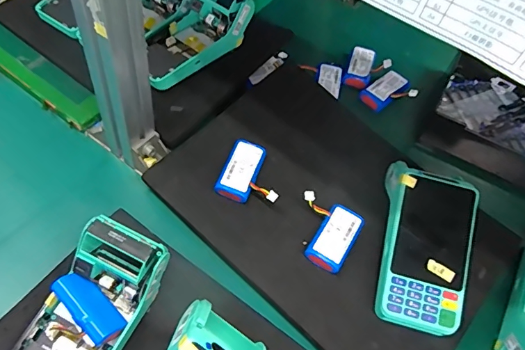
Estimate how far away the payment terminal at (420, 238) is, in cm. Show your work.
Opposite edges: (435, 174), (414, 329)
Real span ≈ 15.7 cm
Span in pixels = sqrt((435 - 414)^2 + (329 - 174)^2) = 156 px
Focal length ≈ 420 px
Distance = focal length * real span / span in pixels = 420 * 15.7 / 156 = 42.3 cm
